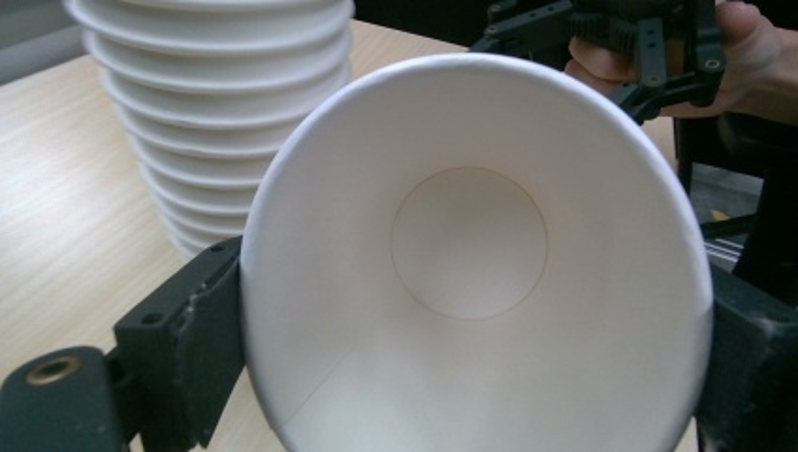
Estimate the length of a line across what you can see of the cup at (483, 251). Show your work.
Physical span: about 7.8 cm
Opposite edges: (241, 253), (702, 250)
Span in pixels = sqrt((702 - 241)^2 + (253 - 250)^2) = 461 px
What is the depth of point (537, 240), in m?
0.097
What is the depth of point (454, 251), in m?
0.102
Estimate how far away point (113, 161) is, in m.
0.319
